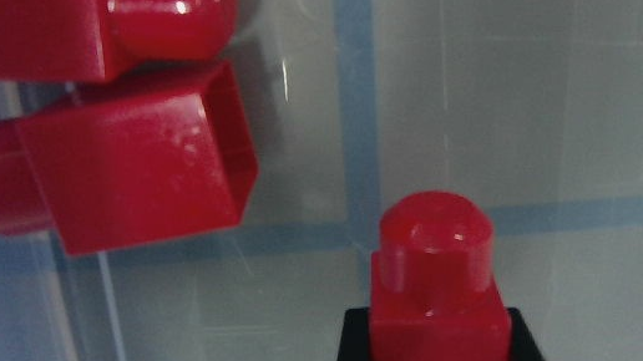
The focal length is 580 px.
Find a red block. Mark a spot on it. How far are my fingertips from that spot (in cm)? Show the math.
Where the fingertips would meet: at (431, 343), depth ≈ 16.0 cm
Red block: at (440, 324), depth ≈ 12.7 cm
Forward = object depth - fingertip depth = 12.7 - 16.0 = -3.3 cm
Right of the fingertips ≈ -0.1 cm
Down from the fingertips ≈ -1.6 cm
Straight-line distance = sqrt(forward^2 + right^2 + down^2) = sqrt((-3.3)^2 + (-0.1)^2 + (-1.6)^2) = 3.7 cm
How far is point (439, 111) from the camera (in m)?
0.158
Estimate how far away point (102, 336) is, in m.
0.168
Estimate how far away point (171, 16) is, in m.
0.112
